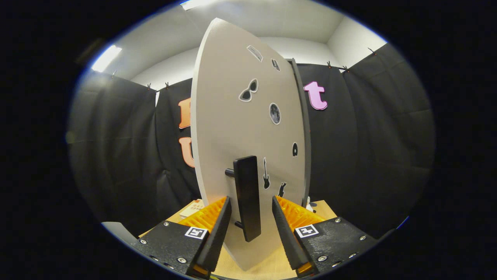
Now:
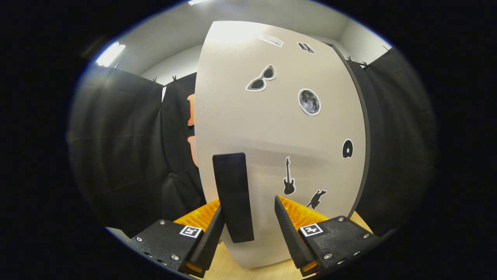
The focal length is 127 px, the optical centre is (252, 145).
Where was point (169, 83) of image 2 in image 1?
[161, 89]
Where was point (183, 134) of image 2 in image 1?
[175, 136]
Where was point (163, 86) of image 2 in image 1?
[156, 91]
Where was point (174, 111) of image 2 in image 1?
[167, 115]
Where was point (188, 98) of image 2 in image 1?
[180, 103]
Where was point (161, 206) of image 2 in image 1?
[156, 200]
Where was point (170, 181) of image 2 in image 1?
[164, 178]
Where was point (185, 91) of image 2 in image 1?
[177, 97]
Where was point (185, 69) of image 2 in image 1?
[177, 75]
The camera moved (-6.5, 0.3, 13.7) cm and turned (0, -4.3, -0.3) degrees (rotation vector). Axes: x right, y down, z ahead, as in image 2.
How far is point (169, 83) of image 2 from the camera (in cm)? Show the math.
In image 1: (161, 89)
Lens distortion: too large to triangulate
Depth: about 93.1 cm
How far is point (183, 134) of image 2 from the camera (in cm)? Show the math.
In image 1: (175, 136)
Lens distortion: too large to triangulate
Depth: about 93.2 cm
